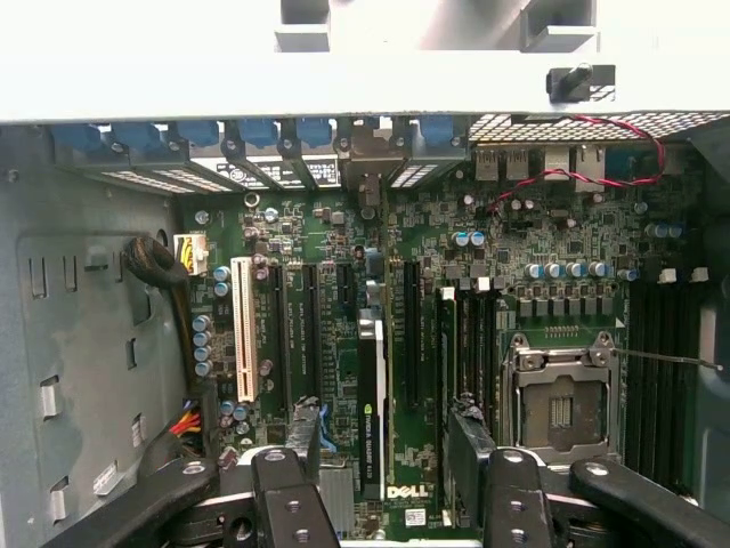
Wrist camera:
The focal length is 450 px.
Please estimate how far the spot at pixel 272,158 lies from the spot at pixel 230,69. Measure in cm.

Roughly 5.0 centimetres in a straight line.

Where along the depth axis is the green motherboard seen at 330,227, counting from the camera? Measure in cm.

I'd say 27.4 centimetres.

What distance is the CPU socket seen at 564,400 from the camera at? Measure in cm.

Maybe 28.6 centimetres.

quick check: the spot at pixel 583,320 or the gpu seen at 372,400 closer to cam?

That would be the gpu seen at 372,400.

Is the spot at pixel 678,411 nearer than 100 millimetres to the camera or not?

No

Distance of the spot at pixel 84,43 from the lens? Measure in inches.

Its depth is about 10.6 inches.

